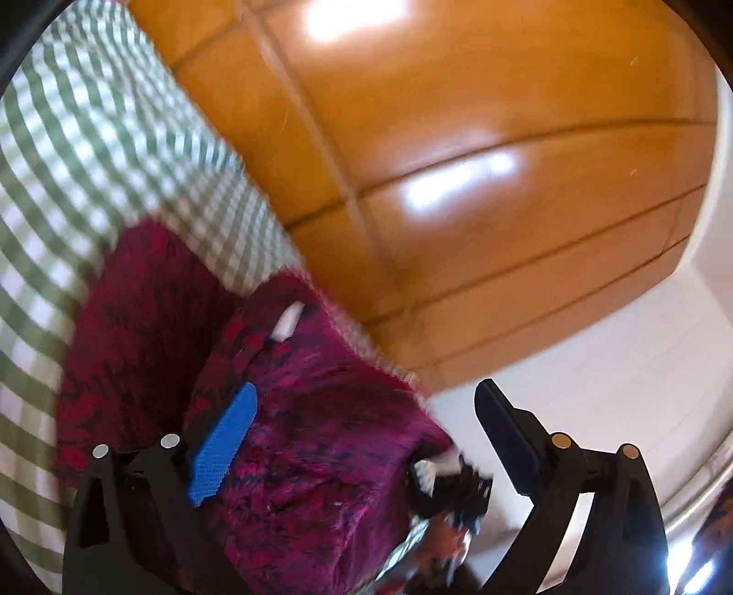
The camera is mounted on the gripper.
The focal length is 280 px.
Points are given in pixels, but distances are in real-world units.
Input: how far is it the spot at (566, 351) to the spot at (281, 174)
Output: Around 1382 mm, point to point.
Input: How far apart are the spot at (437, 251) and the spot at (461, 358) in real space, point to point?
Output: Just about 578 mm.
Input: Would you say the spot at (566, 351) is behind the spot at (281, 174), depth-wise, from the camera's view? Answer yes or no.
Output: yes
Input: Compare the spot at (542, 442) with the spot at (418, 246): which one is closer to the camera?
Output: Pretty sure it's the spot at (542, 442).
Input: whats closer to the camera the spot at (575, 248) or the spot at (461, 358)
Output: The spot at (575, 248) is closest.
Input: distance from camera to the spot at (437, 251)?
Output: Looks like 666 mm.
